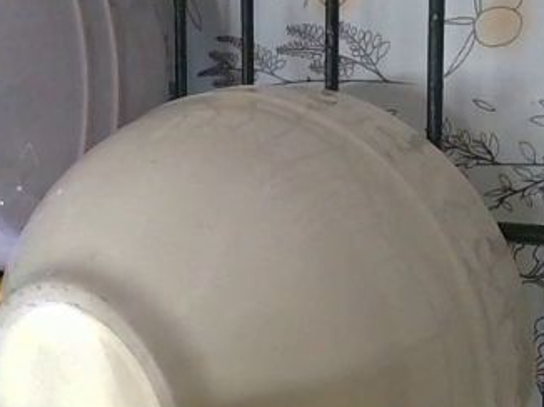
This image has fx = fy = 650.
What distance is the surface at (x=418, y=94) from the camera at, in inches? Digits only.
6.4
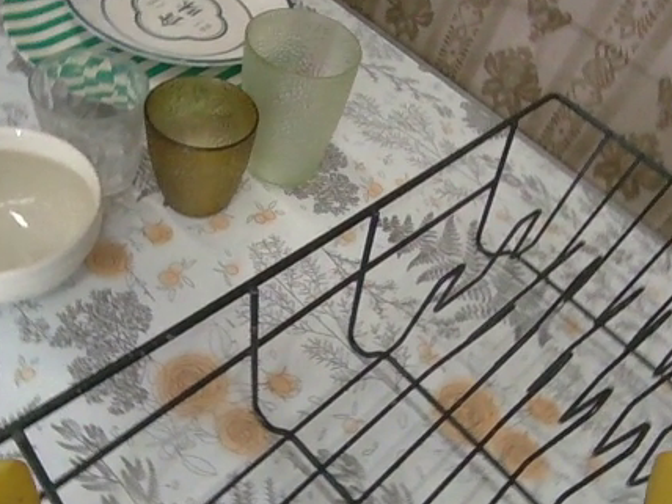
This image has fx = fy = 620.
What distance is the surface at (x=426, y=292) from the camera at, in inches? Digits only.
17.6
